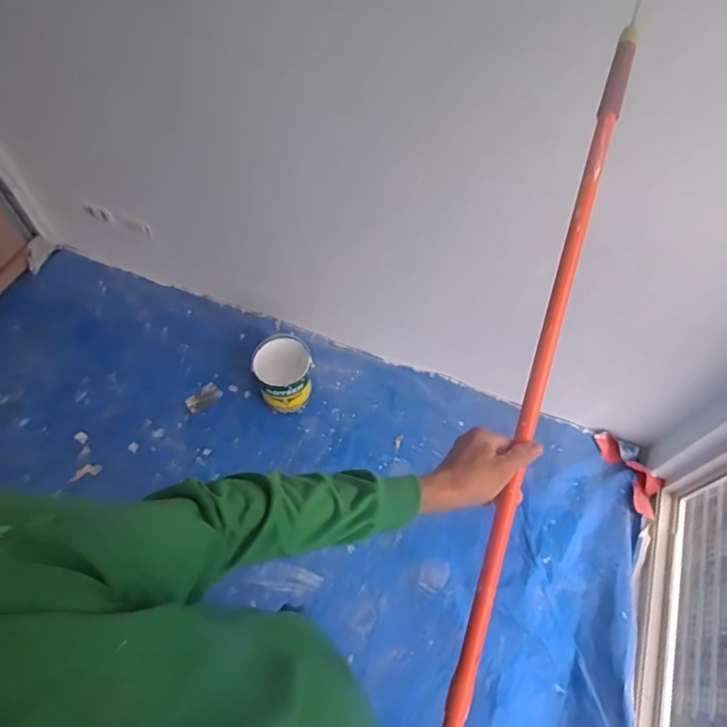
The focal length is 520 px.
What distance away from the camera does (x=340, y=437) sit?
5.420ft

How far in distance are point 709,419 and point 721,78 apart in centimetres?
78.5

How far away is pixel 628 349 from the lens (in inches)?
57.10

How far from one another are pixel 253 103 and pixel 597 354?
52.53 inches

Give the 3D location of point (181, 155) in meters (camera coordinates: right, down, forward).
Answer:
(-0.595, -0.680, 1.685)

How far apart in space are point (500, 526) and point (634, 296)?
1067 millimetres

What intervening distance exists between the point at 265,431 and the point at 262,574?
0.43m

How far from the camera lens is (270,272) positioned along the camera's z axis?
196.2 centimetres

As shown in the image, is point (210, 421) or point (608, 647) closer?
point (608, 647)

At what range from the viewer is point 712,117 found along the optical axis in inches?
41.46

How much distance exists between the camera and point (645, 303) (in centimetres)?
136.2

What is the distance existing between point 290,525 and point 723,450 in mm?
1279

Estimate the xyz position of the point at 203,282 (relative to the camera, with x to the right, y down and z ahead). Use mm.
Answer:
(-597, -303, 1921)

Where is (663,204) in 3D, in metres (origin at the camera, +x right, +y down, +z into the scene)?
(0.708, -0.375, 1.218)

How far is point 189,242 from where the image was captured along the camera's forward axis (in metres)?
1.86

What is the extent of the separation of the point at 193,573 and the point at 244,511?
0.254ft

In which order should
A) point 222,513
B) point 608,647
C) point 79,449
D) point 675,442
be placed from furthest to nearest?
point 79,449
point 675,442
point 608,647
point 222,513

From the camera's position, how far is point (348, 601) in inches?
54.96

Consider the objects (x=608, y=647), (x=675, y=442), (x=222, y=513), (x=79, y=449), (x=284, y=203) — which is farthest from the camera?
(x=284, y=203)

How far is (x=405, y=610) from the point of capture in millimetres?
1371

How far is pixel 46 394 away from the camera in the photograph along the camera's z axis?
166.0 cm

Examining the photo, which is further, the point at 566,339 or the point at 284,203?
the point at 284,203

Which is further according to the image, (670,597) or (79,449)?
(79,449)
